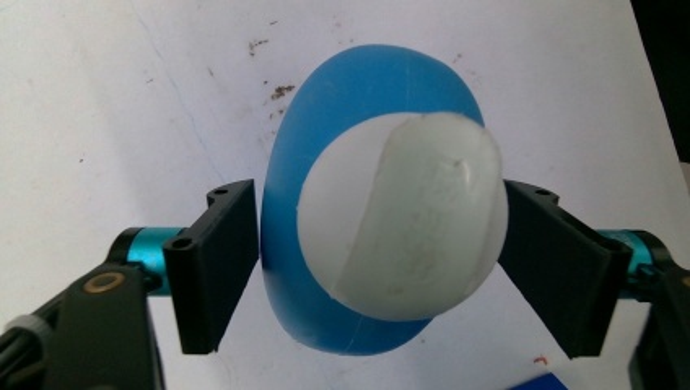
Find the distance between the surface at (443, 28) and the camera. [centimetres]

22.3 centimetres

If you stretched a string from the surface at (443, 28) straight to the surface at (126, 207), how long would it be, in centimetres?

23.3 centimetres

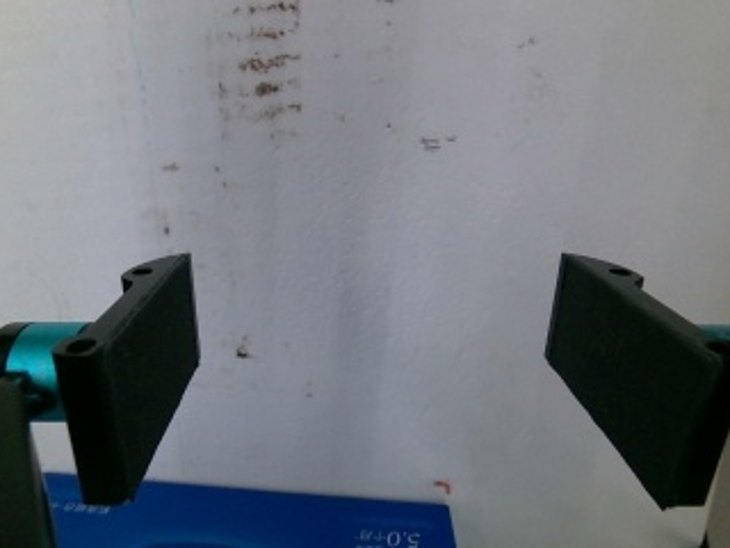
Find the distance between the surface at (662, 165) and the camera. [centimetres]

22.8 centimetres

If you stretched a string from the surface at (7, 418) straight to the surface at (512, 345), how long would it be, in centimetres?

22.7 centimetres

